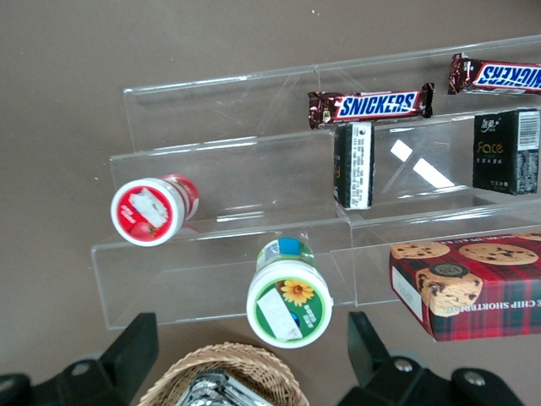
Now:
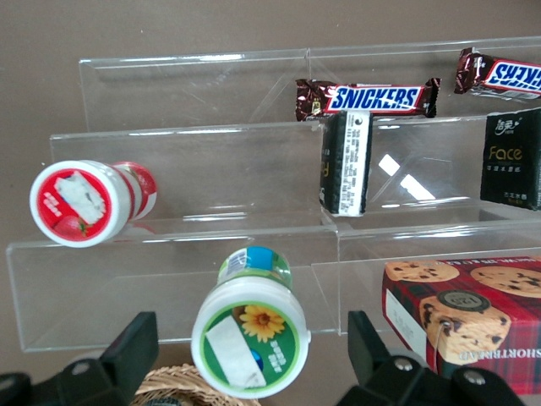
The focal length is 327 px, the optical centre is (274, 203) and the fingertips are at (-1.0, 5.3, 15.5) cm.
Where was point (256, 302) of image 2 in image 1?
[292, 277]
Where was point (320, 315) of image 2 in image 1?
[340, 290]
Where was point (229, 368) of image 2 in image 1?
[275, 326]
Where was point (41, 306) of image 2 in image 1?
[120, 294]
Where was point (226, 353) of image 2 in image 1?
[273, 315]
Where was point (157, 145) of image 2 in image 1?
[196, 159]
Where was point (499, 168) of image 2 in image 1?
[485, 160]
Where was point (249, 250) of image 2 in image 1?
[280, 241]
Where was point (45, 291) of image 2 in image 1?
[120, 282]
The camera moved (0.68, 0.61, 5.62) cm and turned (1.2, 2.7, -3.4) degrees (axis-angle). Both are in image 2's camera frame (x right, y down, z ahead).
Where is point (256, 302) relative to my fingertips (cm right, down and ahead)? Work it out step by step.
In image 1: (292, 277)
Lens distortion: small
With the camera's turn undone = (292, 277) rotated by (-1.2, -2.7, 3.4) degrees = (272, 285)
Disparity in y = 285 − 302 = -17 px
Pixels from centre = 285 − 203 = 82 px
Depth = (focal length × move down − pixels from centre × move ahead) ÷ disparity = (327 × 0.61 − 82 × 5.62) ÷ (-17) = (199.47 − 460.84) ÷ (-17) = -261.37 ÷ (-17) = 15.4 cm
Right of the camera = (x − centre x) × depth ÷ focal length = (256 − 274) × 15.4 ÷ 327 = -0.8 cm
Down from the camera = (y − centre y) × depth ÷ focal length = (302 − 203) × 15.4 ÷ 327 = 4.7 cm
From the fingertips = (right, down, depth) − fingertips = (-0.8, 4.7, 15.4) − (-1.0, 5.3, 15.5) = (0.2, -0.6, -0.1) cm
Between the fingers? yes
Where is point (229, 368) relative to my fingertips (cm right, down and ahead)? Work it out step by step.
In image 1: (275, 326)
Lens distortion: small
With the camera's turn undone = (275, 326) rotated by (-1.2, -2.7, 3.4) degrees = (252, 333)
Disparity in y = 333 − 368 = -35 px
Pixels from centre = 333 − 203 = 130 px
Depth = (focal length × move down − pixels from centre × move ahead) ÷ disparity = (327 × 0.61 − 130 × 5.62) ÷ (-35) = (199.47 − 730.6) ÷ (-35) = -531.13 ÷ (-35) = 15.2 cm
Right of the camera = (x − centre x) × depth ÷ focal length = (229 − 274) × 15.2 ÷ 327 = -2.1 cm
Down from the camera = (y − centre y) × depth ÷ focal length = (368 − 203) × 15.2 ÷ 327 = 7.7 cm
From the fingertips = (right, down, depth) − fingertips = (-2.1, 7.7, 15.2) − (-1.0, 5.3, 15.5) = (-1.1, 2.4, -0.3) cm
Between the fingers? no
